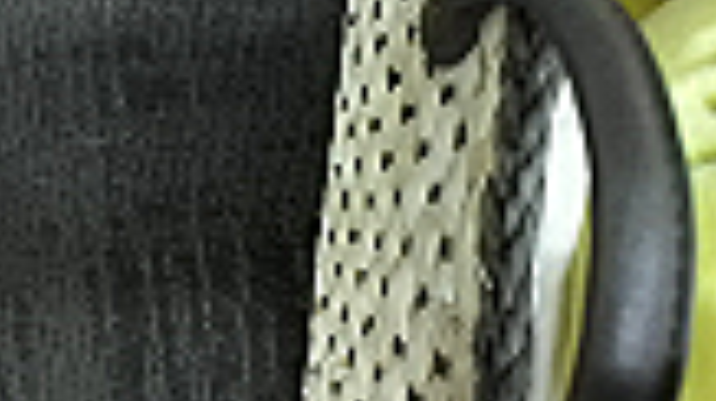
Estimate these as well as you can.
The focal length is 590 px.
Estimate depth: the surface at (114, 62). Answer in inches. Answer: That's 10.1 in.
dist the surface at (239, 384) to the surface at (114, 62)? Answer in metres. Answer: It's about 0.151 m.
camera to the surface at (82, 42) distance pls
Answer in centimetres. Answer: I'd say 25.4 cm.
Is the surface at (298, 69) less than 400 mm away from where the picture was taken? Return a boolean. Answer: True
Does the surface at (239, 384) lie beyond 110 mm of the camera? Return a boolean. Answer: True
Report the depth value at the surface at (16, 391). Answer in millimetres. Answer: Looks like 244 mm.
